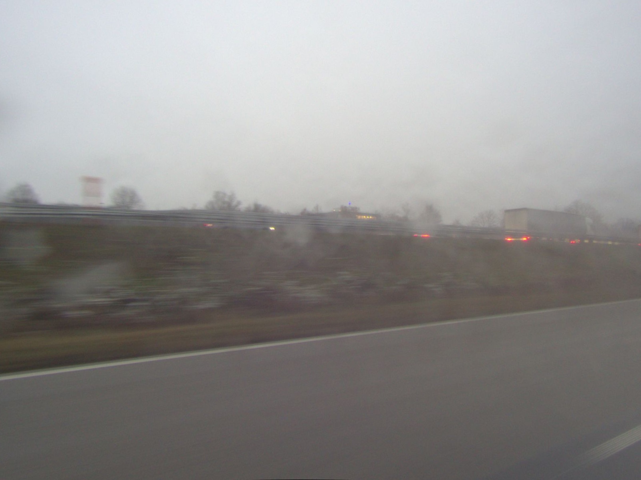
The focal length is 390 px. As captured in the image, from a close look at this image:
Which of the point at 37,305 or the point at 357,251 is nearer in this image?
the point at 37,305

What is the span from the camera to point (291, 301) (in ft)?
37.4

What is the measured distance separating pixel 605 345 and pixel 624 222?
7735 cm

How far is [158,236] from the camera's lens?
16.0 meters

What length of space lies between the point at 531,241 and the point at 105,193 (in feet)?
99.6

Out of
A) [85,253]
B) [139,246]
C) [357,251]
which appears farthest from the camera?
[357,251]

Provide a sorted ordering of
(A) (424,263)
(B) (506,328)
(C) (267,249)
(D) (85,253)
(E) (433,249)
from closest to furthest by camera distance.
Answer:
(B) (506,328) < (D) (85,253) < (C) (267,249) < (A) (424,263) < (E) (433,249)

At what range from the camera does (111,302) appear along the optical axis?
12523 millimetres

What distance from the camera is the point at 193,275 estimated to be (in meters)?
15.0

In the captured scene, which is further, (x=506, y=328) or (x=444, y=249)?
(x=444, y=249)

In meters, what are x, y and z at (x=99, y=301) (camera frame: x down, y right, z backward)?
(1.90, -7.09, -12.35)

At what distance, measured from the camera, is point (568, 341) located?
6.59 meters

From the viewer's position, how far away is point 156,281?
14.1 metres

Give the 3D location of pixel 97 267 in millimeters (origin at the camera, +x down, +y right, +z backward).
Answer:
(949, -7922, -13666)

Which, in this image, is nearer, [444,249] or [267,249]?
[267,249]

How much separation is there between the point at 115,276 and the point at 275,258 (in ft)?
22.1

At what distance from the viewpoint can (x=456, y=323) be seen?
782 cm

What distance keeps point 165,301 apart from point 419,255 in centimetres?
1498

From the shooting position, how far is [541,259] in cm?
3031

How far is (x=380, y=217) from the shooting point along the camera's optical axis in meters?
24.4

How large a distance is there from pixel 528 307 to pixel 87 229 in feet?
49.6

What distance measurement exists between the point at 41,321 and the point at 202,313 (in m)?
5.14

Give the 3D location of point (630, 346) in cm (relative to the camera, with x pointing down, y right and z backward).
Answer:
(158, 477, -627)
